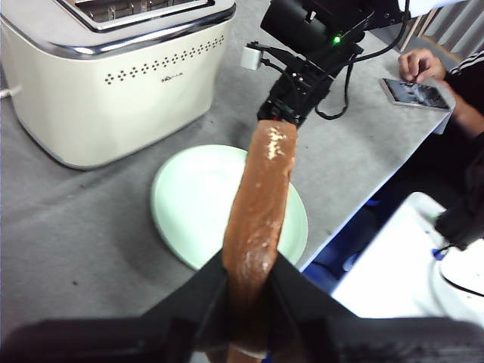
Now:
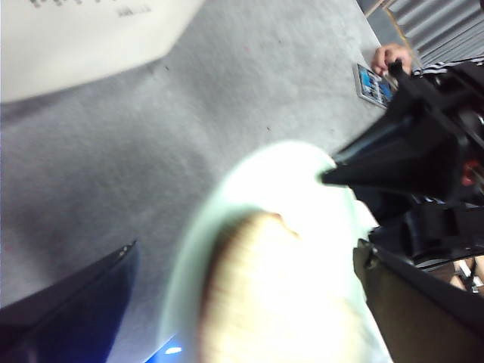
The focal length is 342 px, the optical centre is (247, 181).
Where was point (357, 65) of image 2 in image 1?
[383, 79]
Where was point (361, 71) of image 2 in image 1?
[390, 83]
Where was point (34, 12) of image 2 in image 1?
[108, 88]
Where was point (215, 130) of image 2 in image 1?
hidden
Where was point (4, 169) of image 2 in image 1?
[109, 210]
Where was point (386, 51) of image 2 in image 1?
[409, 56]
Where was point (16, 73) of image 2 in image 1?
[106, 138]
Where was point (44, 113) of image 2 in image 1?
[130, 169]
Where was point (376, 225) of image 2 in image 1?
[446, 211]
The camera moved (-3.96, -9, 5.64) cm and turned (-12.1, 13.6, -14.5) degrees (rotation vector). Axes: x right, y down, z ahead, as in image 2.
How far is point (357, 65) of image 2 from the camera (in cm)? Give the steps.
Same point in image 1: (383, 79)
Lens distortion: small
Without the rotation = (383, 79) rotated by (12.1, -13.6, 14.5) degrees = (333, 34)
Shift in y = 34 - 65 = -31 px
Pixels from centre = 34 - 181 = -147 px
Depth = (focal length * move down - pixels from centre * move ahead) / shift = (342 * (-9) - (-147) * 5.64) / (-31) = (-3078 - (-829.08)) / (-31) = -2248.92 / (-31) = 72.5 cm
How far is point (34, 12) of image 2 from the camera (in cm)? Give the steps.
Same point in image 1: (108, 88)
Lens distortion: small
Without the rotation = (108, 88) rotated by (12.1, -13.6, 14.5) degrees = (27, -69)
Shift in y = -69 - 12 = -81 px
Pixels from centre = -69 - 181 = -250 px
Depth = (focal length * move down - pixels from centre * move ahead) / shift = (342 * (-9) - (-250) * 5.64) / (-81) = (-3078 - (-1410)) / (-81) = -1668 / (-81) = 20.6 cm
